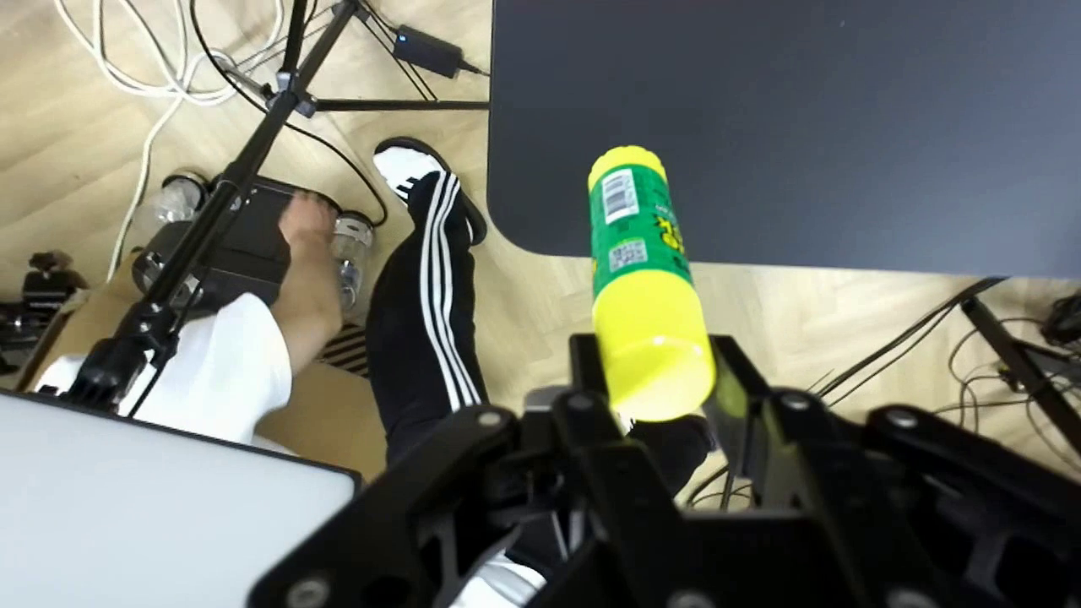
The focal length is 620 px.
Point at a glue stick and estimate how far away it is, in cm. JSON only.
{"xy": [659, 364], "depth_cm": 15.1}
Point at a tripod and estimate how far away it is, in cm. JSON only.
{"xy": [148, 328], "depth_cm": 43.9}
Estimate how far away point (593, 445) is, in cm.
10.5
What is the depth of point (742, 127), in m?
0.45
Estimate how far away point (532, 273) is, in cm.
148.1
